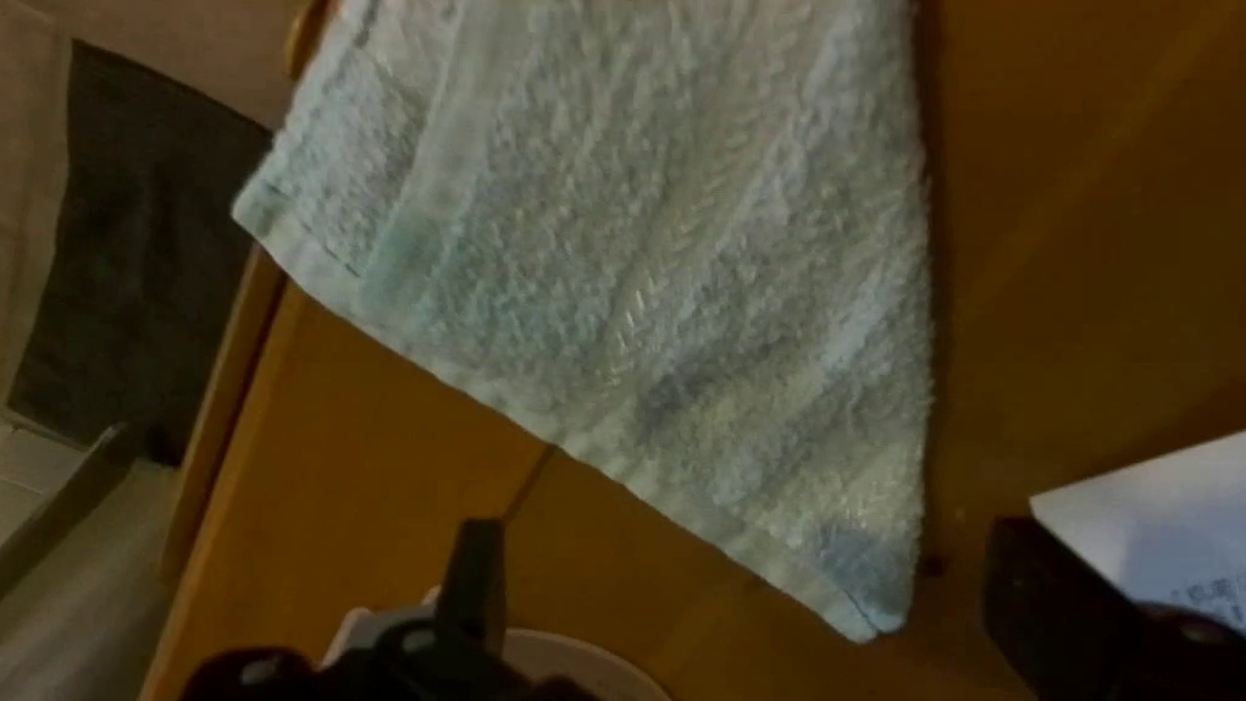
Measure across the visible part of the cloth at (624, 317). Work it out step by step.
Physical size ≈ 15.6 cm
Endpoints: (341, 317), (930, 317)
Apparent size = 930 − 341 = 589 px
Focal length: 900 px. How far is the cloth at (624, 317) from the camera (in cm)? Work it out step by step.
Depth = focal length × physical size ÷ apparent size = 900 × 15.6 ÷ 589 = 23.8 cm
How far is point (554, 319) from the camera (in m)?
0.235
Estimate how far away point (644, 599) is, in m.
0.305
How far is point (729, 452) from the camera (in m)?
0.266
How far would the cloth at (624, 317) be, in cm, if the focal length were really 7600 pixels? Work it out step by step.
Depth = focal length × physical size ÷ apparent size = 7600 × 15.6 ÷ 589 = 201.3 cm
